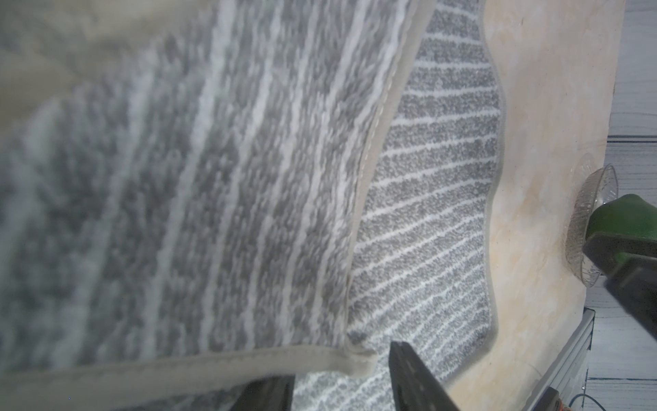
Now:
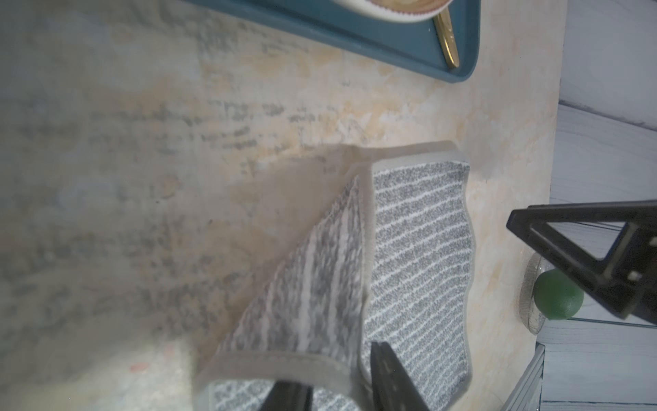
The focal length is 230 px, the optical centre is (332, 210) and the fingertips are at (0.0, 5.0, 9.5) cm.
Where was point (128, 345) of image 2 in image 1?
out of view
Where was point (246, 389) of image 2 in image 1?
out of view
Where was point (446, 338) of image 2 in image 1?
[454, 265]
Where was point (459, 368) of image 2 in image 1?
[476, 319]
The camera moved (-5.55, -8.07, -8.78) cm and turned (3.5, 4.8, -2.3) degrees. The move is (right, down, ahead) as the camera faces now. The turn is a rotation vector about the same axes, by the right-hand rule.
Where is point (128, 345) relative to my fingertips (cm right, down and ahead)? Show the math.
Match in image 1: out of view, so can't triangulate
Estimated depth: about 9.1 cm
Right of the camera: about -8.1 cm
Down from the camera: about 5.0 cm
From the fingertips = (right, down, depth) - fingertips = (-8.1, 5.0, 9.1) - (0.0, 5.0, 9.5) = (-8.1, 0.0, -0.4) cm
Would closing now pinch that exact spot? no
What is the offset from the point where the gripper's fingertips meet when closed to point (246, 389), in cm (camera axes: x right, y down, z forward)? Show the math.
Match in image 1: out of view, so can't triangulate
Estimated depth: about 11.2 cm
Right of the camera: about -4.2 cm
Down from the camera: about 8.1 cm
From the fingertips = (right, down, depth) - fingertips = (-4.2, 8.1, 11.2) - (0.0, 5.0, 9.5) = (-4.2, 3.1, 1.7) cm
Would closing now pinch that exact spot? no
